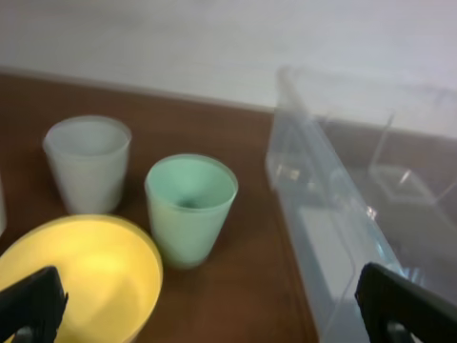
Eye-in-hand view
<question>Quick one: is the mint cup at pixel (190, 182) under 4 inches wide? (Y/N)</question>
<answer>Y.</answer>
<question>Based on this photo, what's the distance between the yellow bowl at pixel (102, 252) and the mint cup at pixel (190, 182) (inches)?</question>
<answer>4.1</answer>
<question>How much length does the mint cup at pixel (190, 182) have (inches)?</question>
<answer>3.9</answer>
